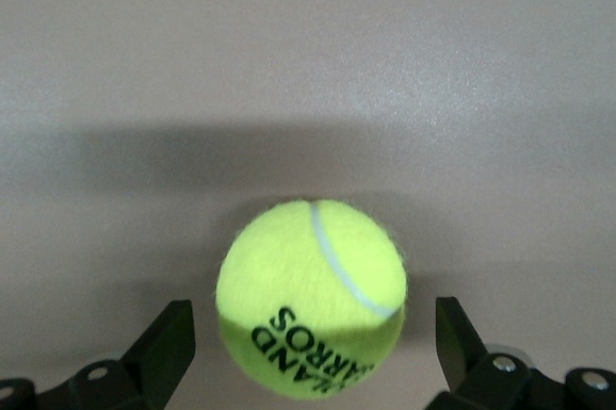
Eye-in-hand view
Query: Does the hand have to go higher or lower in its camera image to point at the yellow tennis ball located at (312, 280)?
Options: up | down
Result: up
